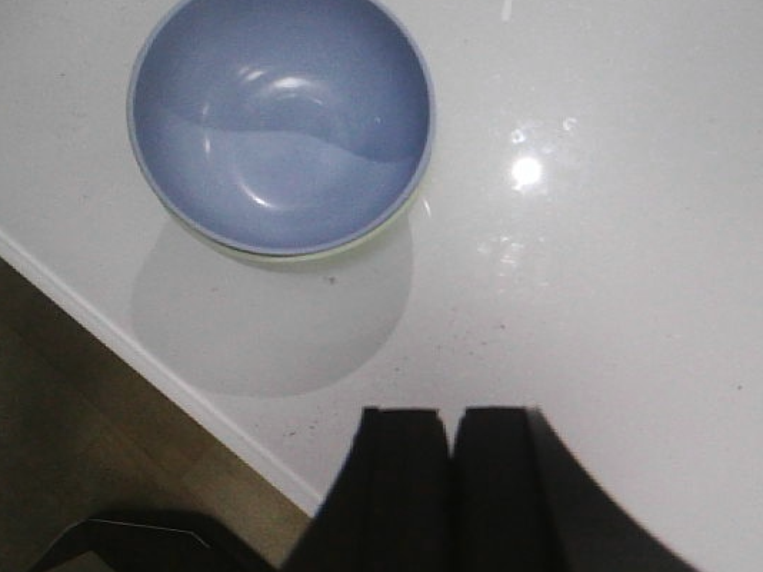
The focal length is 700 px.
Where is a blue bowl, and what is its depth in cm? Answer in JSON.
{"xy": [282, 100], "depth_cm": 37.3}
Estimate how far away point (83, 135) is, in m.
0.40
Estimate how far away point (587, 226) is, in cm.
38.0
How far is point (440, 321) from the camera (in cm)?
35.6
